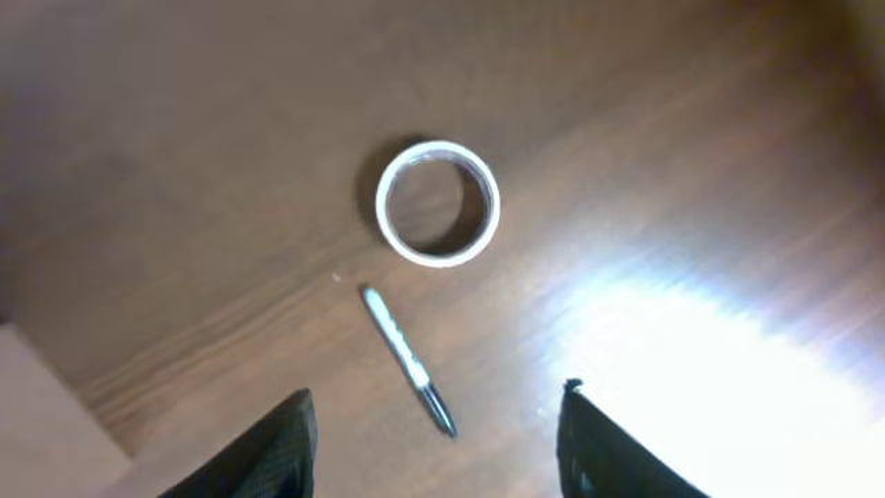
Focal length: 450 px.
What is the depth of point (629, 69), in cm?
35.5
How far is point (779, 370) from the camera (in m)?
0.382
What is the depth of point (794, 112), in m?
0.371
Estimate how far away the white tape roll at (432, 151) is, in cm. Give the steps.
Real size ≈ 9.3 cm
Edges: (437, 141), (437, 267)
Apparent size = 267 - 141 = 126 px
Depth = focal length · real size / apparent size = 450 · 9.3 / 126 = 33.2 cm
